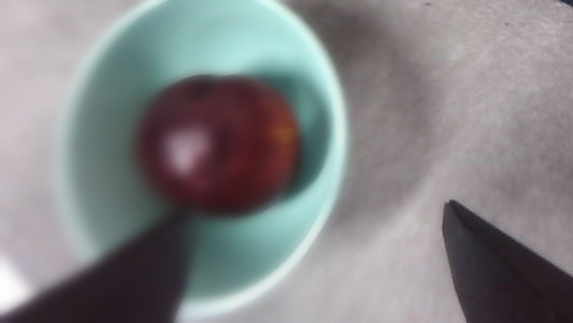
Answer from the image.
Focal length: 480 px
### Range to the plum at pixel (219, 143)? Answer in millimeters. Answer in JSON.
{"result_mm": 174}

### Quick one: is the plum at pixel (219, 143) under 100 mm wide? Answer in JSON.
{"result": true}

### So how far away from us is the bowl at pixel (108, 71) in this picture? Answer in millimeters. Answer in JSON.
{"result_mm": 194}

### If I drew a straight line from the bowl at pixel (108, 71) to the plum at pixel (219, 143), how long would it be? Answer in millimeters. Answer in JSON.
{"result_mm": 59}

